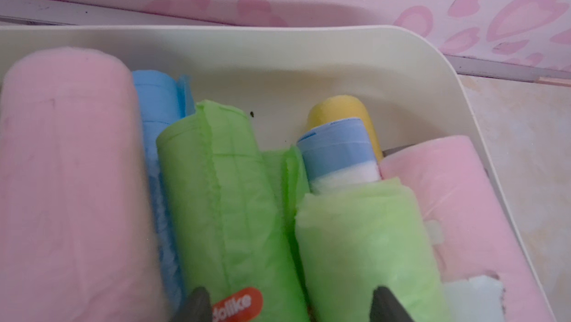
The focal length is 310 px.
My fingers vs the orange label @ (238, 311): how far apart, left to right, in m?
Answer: 0.018 m left
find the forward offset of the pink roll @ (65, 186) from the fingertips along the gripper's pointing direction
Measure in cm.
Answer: 1.4 cm
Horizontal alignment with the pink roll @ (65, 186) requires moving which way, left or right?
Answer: left
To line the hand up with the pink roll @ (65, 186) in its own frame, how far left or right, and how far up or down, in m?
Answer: 0.069 m left and 0.031 m up
